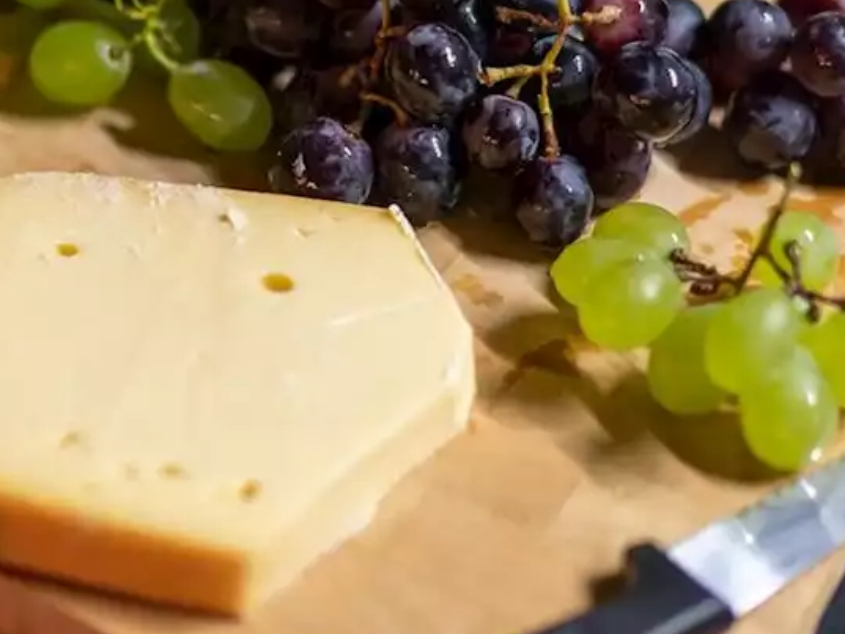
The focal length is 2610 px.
- what is distance of the cheese with holes near (140, 379) to the camera
- 52.9 centimetres
- depth of the green grape bunch near (734, 328)
- 53.2 centimetres
- From where this photo was taken, how far away is the single green grape near (789, 414)?
- 52.5 centimetres
- Tell me how far it is between the green grape bunch near (734, 328) and the cheese with holes near (140, 379).
- 12.1 centimetres
- How far from the single green grape near (789, 414) is the surface at (239, 318)?
- 11.2 centimetres
- Camera-to-surface at (239, 318) range?
- 54.3 centimetres
